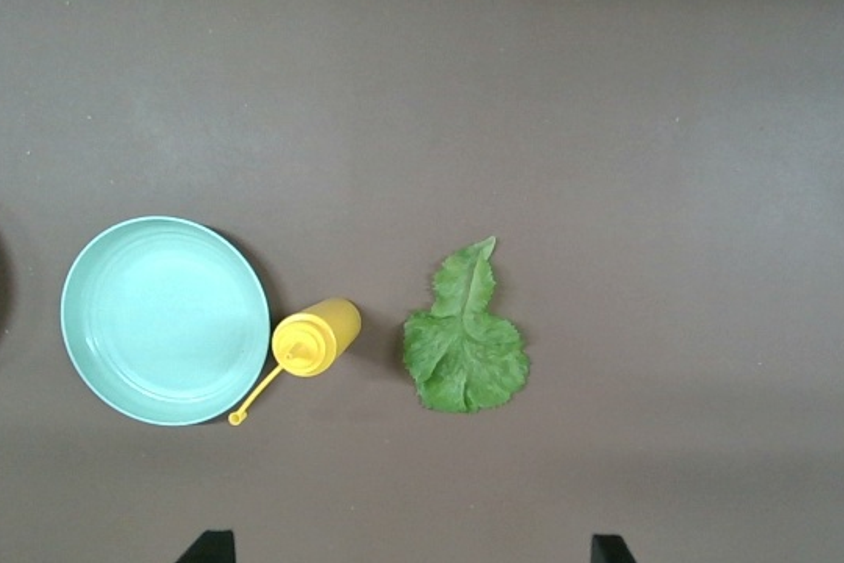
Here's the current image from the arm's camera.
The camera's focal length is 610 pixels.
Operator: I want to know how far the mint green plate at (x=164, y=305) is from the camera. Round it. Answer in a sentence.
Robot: From where the picture was taken, the mint green plate at (x=164, y=305) is about 58 cm away.
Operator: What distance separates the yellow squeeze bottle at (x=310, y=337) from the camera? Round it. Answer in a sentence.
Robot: The distance from the camera to the yellow squeeze bottle at (x=310, y=337) is 43 cm.
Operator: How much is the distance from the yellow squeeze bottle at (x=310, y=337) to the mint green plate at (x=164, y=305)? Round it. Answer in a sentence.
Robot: The real-world distance between the yellow squeeze bottle at (x=310, y=337) and the mint green plate at (x=164, y=305) is approximately 23 cm.
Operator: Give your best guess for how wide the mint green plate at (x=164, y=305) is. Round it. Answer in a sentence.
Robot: The mint green plate at (x=164, y=305) has a width of 20 cm.
